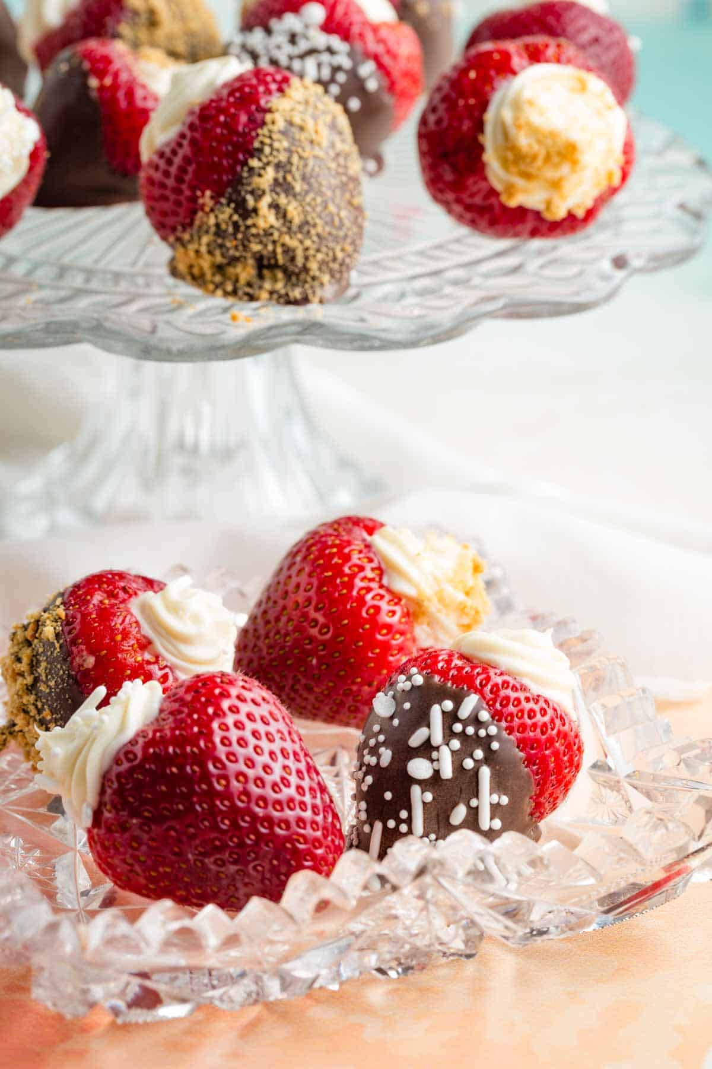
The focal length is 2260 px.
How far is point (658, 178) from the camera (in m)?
0.437
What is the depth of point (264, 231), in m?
0.352
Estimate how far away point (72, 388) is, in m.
0.457
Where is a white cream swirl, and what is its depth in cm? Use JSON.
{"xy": [553, 140], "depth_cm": 37.4}
